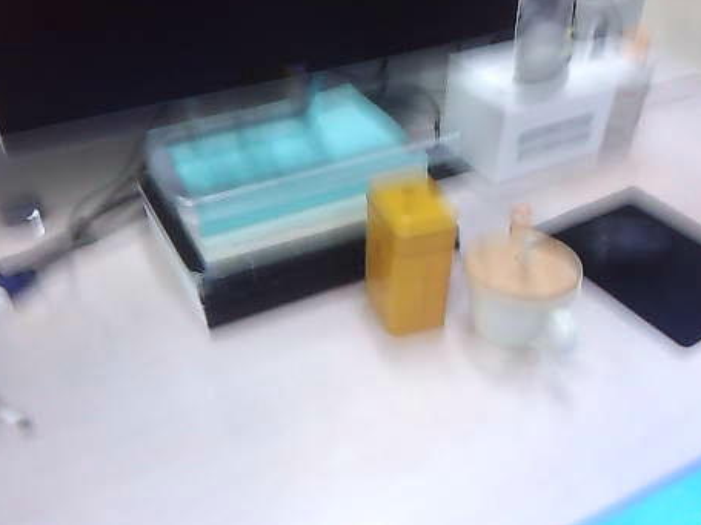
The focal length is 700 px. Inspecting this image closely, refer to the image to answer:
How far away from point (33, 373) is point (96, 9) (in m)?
0.315

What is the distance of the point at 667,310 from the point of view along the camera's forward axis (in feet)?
2.264

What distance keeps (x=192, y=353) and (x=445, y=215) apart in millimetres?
264

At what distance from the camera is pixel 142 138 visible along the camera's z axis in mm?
829

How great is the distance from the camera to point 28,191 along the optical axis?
804mm

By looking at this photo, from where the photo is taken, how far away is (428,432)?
0.572 meters

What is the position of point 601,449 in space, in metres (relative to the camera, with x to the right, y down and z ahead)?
(0.204, 0.152, 0.557)

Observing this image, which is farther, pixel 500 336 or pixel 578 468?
pixel 500 336

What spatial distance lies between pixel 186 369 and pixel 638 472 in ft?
1.286

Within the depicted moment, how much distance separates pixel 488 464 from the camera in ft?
1.789

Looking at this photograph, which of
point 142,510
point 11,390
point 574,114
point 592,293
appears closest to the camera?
point 142,510

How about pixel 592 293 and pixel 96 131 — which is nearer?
pixel 96 131

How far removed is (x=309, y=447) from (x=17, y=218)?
1.516ft

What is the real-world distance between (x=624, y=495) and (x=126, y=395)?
418mm

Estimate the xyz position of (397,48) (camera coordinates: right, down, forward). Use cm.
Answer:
(4.7, -21.6, 71.7)

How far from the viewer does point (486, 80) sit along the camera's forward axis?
832 mm

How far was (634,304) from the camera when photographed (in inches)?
27.44

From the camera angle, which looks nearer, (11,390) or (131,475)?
(131,475)

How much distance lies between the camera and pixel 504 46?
36.35 inches

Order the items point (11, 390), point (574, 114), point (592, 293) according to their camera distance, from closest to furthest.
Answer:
1. point (11, 390)
2. point (592, 293)
3. point (574, 114)

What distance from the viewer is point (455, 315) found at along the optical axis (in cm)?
68.5

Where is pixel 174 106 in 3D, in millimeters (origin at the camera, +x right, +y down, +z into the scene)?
(-158, -139, 640)

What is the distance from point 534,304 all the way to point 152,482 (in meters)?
0.338
